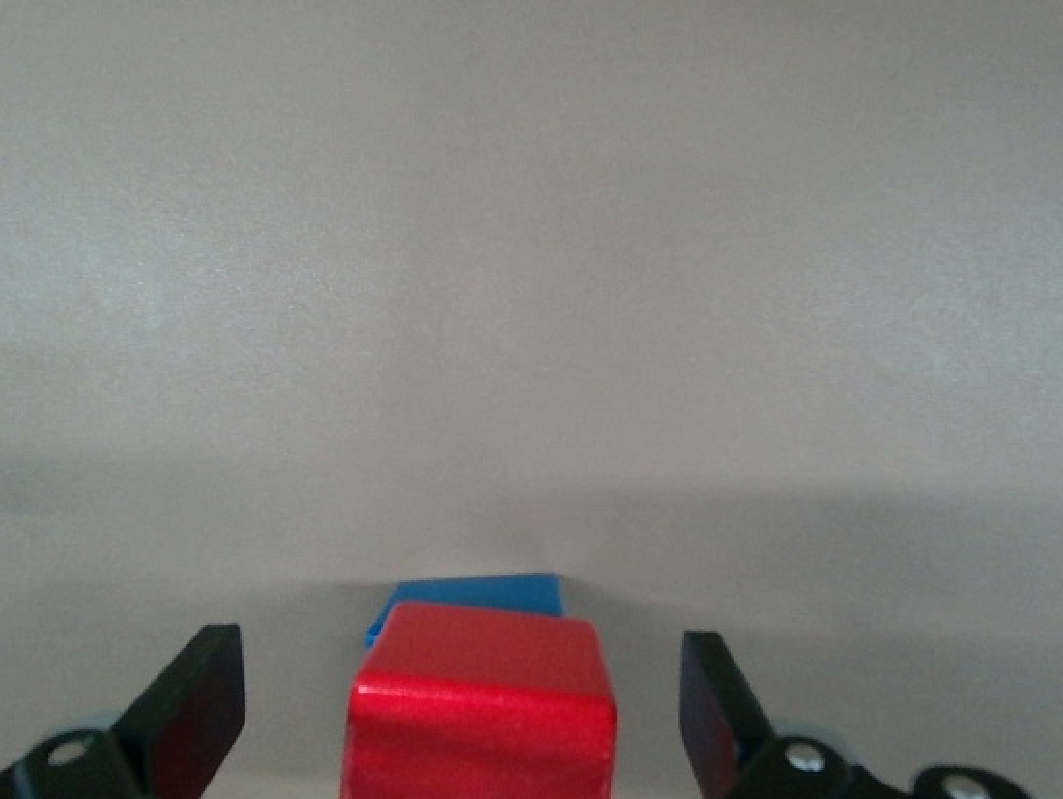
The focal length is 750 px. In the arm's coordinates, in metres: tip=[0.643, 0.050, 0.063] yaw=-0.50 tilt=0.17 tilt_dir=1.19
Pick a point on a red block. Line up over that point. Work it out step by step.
Red block: pixel (482, 712)
Going straight down, the gripper lands at: (469, 648)
Offset right in the picture ≈ 0.004 m
Offset up in the picture ≈ -0.006 m
Picture right, in the arm's axes = (cos(yaw), sin(yaw)) = (cos(-0.50), sin(-0.50)) = (0.878, -0.479)
Picture up, in the arm's axes = (-sin(yaw), cos(yaw)) = (0.479, 0.878)
Move = offset right × picture right + offset up × picture up = 0.004 × (0.878, -0.479) + (-0.006) × (0.479, 0.878) = (0.001, -0.007) m
Goal = tip + move = (0.643, 0.050) + (0.001, -0.007) = (0.644, 0.043) m
Distance to move = √(0.001² + (-0.007)²) = 0.007 m
Lined up before the move (within 0.02 m)? 0.007 < 0.02, so yes
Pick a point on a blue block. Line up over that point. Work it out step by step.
Blue block: pixel (534, 594)
Going straight down, the gripper lands at: (469, 648)
Offset right in the picture ≈ 0.015 m
Offset up in the picture ≈ -0.001 m
Picture right, in the arm's axes = (cos(yaw), sin(yaw)) = (cos(-0.50), sin(-0.50)) = (0.878, -0.479)
Picture up, in the arm's axes = (-sin(yaw), cos(yaw)) = (0.479, 0.878)
Move = offset right × picture right + offset up × picture up = 0.015 × (0.878, -0.479) + (-0.001) × (0.479, 0.878) = (0.013, -0.008) m
Goal = tip + move = (0.643, 0.050) + (0.013, -0.008) = (0.656, 0.042) m
Distance to move = √(0.013² + (-0.008)²) = 0.015 m
Lined up before the move (within 0.02 m)? 0.015 < 0.02, so yes
